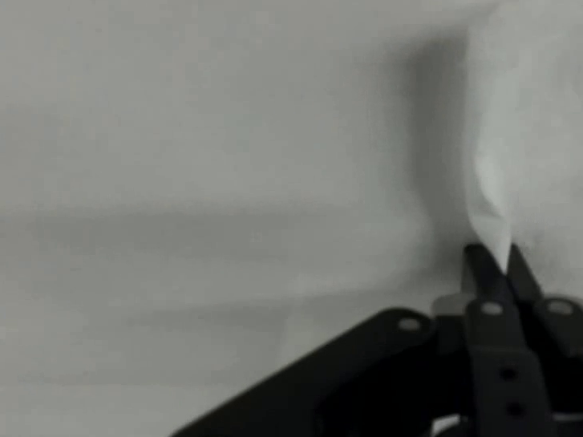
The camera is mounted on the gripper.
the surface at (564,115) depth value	14 centimeters
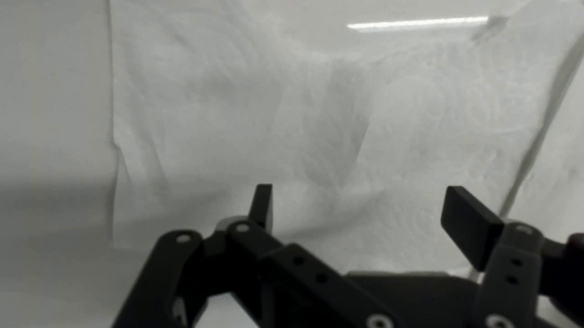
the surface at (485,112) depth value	18 centimeters
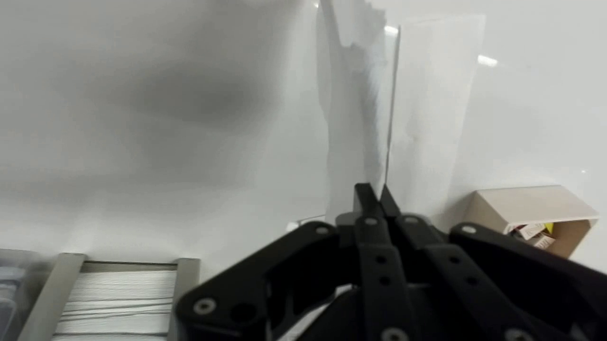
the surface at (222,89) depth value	30 centimeters
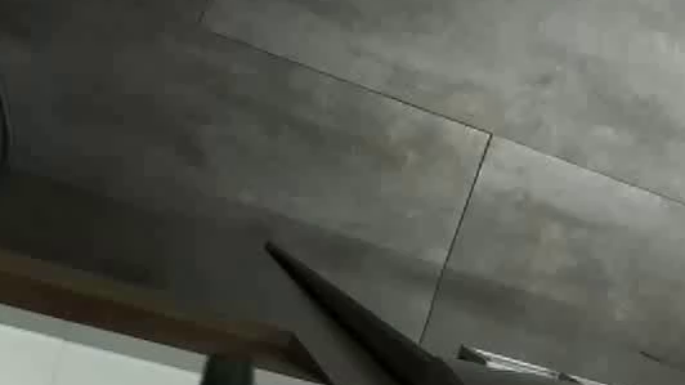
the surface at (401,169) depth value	151 centimeters
